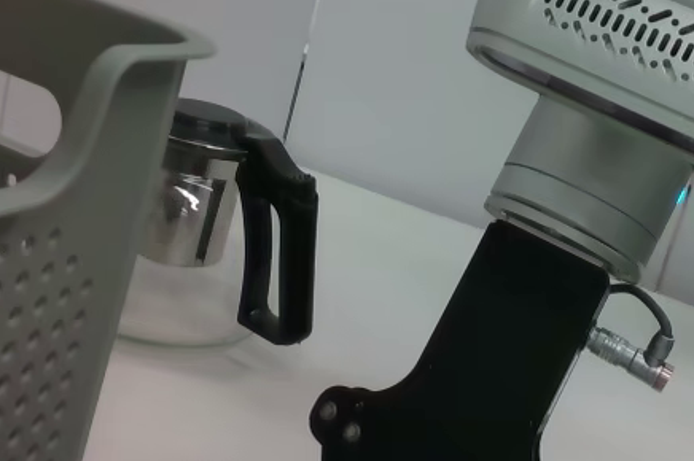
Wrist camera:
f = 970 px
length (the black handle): 11 cm
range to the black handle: 50 cm
